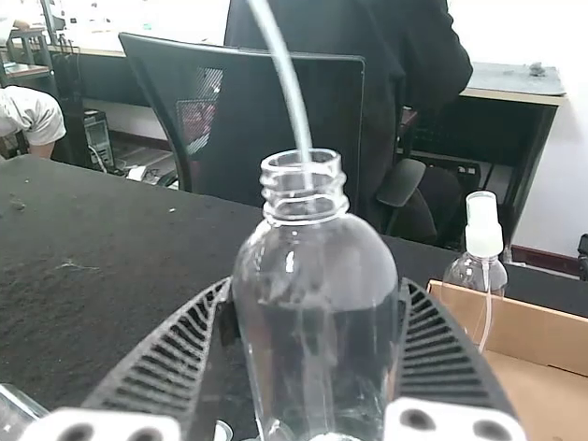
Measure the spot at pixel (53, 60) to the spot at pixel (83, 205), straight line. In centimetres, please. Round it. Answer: Best guess: 196 centimetres.
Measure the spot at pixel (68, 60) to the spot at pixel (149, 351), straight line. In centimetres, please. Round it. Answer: Best guess: 241 centimetres.
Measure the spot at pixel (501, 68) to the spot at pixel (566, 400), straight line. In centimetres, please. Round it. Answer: Best guess: 152 centimetres.
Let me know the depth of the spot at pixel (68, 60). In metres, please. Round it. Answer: About 2.10 metres from the camera.
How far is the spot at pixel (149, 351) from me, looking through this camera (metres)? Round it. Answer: Maybe 0.11 metres.
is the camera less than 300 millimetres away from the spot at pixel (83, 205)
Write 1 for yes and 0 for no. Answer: 0
